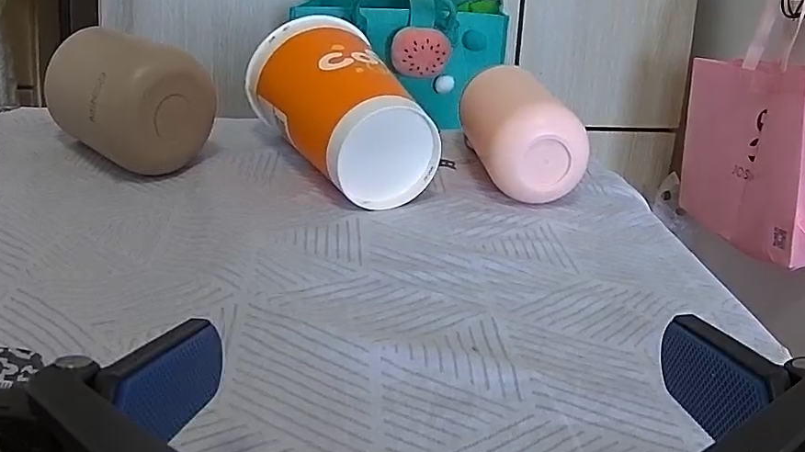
Query: Which of the two, the pink paper gift bag or the matte beige-brown cup @ (129, 99), is further from the camera?
Options: the matte beige-brown cup | the pink paper gift bag
Result: the pink paper gift bag
Query: Work out which of the teal felt handbag and the orange-and-white paper cup @ (340, 118) is closer to the camera.
Options: the teal felt handbag | the orange-and-white paper cup
Result: the orange-and-white paper cup
Query: What would you say the width of the smooth pink cup @ (524, 136) is?
Options: 5.6 cm | 8.0 cm
Result: 5.6 cm
